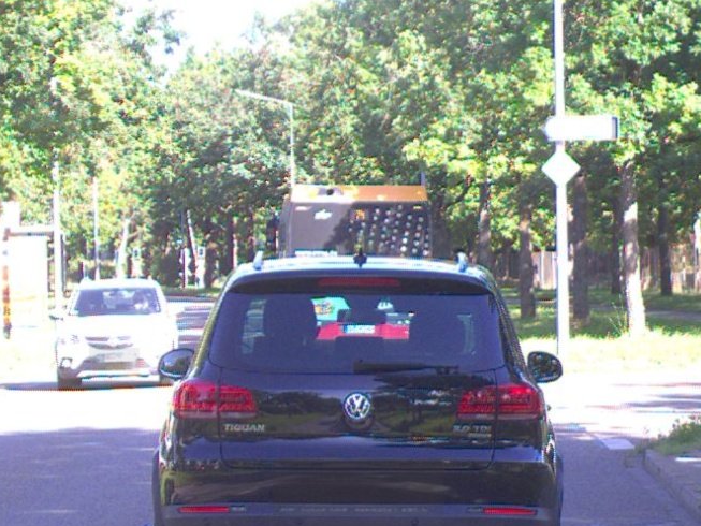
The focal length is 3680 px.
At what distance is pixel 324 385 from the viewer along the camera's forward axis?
607 inches

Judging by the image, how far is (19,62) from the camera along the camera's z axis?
67.1 metres

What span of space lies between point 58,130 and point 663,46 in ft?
44.3

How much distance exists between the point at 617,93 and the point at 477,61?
1384 cm

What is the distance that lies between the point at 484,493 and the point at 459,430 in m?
0.28

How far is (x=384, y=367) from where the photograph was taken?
15421 millimetres

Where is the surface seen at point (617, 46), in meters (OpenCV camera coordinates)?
(4.38, -3.51, 60.15)

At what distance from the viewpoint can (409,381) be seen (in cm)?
1545

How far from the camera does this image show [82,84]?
69272 millimetres

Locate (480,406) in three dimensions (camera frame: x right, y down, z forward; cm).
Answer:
(55, 60, 1544)

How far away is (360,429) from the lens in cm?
1542

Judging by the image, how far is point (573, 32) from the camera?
2362 inches

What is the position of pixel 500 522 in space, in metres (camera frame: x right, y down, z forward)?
(0.63, 1.08, 15.38)

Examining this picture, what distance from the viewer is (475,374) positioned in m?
15.5

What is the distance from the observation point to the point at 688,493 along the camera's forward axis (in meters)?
26.4
